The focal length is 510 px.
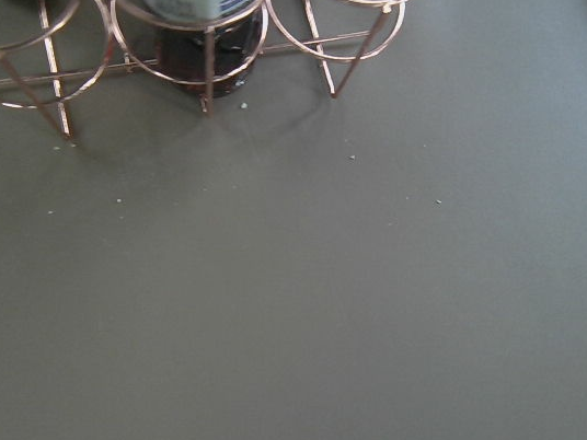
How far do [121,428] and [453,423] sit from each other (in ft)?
0.686

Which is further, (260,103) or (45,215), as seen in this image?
(260,103)

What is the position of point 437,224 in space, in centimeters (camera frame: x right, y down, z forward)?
(10.1, 0.3, 35.5)

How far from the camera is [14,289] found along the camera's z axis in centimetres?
30.2

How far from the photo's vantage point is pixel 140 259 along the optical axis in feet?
1.041

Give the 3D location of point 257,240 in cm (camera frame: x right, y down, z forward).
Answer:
(-2.3, 1.3, 33.2)

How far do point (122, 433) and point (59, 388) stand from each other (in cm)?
4.5

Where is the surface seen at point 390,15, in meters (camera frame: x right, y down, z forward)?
(0.072, -0.151, 0.375)

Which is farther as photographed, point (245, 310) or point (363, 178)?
point (363, 178)

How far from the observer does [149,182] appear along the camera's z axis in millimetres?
326

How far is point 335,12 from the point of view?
0.370 meters

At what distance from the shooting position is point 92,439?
0.295m

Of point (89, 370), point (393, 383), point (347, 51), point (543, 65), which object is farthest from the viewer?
point (543, 65)

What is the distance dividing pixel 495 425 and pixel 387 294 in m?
0.113

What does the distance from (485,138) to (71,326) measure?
1.009ft

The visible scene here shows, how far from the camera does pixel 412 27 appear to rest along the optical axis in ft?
1.244

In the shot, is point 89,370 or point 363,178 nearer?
point 89,370

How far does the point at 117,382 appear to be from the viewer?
11.93 inches

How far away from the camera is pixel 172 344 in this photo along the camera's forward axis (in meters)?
0.312

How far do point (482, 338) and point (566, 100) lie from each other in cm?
19.8

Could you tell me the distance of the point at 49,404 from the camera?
295 mm

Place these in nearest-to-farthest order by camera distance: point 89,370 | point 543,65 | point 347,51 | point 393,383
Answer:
point 89,370 < point 393,383 < point 347,51 < point 543,65

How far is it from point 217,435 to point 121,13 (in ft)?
0.913
